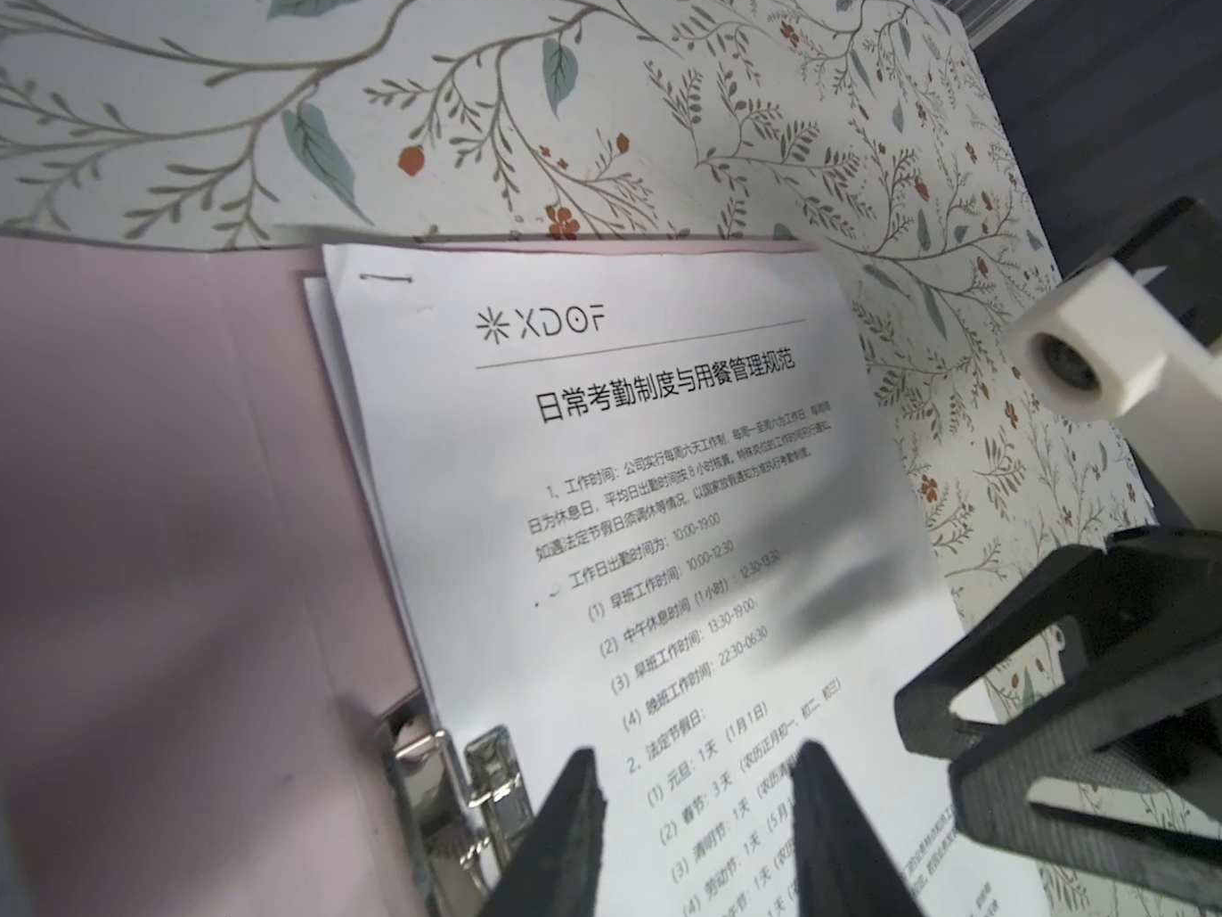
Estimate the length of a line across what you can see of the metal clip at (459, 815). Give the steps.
Actual span ≈ 2.7 cm
Edges: (404, 830), (527, 798)
Span in pixels = sqrt((527 - 404)^2 + (830 - 798)^2) = 127 px
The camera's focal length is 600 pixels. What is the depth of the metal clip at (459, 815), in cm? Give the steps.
Depth = focal length * actual span / span in pixels = 600 * 2.7 / 127 = 12.8 cm
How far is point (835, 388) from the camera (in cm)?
26.8
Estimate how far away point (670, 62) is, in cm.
26.3
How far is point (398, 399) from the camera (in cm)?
14.6
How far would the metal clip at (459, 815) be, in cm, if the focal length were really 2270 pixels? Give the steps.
Depth = focal length * actual span / span in pixels = 2270 * 2.7 / 127 = 48.3 cm
